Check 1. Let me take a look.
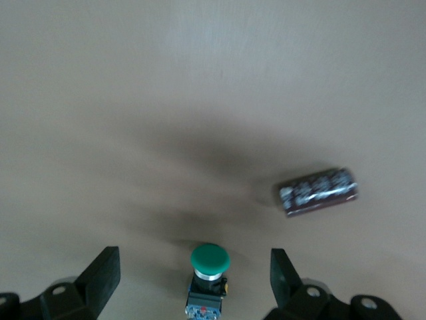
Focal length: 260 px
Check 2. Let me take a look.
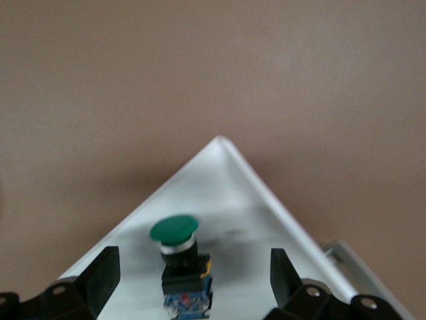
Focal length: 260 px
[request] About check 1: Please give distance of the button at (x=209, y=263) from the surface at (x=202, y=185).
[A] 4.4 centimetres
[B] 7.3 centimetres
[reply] B
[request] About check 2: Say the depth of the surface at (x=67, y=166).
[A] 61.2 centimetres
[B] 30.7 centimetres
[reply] B
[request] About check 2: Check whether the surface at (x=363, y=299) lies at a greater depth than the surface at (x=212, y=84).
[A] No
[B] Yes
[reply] A
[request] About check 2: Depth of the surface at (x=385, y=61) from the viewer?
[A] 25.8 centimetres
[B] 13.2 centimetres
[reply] A
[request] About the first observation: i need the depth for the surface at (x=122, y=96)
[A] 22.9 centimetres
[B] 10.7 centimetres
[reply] A
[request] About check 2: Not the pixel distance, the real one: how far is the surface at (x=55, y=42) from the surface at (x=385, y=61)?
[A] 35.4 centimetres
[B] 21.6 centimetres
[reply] A
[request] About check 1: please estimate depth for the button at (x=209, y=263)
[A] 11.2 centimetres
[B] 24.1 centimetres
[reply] B
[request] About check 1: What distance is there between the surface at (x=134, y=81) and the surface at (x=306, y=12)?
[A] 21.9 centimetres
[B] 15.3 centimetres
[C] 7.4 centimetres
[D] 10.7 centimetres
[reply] B
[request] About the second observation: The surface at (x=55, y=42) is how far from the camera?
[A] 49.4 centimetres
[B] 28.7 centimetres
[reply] B
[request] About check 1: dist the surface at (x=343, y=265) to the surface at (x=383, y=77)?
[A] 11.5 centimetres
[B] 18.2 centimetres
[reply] B
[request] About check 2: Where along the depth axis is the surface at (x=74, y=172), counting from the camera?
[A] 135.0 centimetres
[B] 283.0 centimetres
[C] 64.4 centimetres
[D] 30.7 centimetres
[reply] D
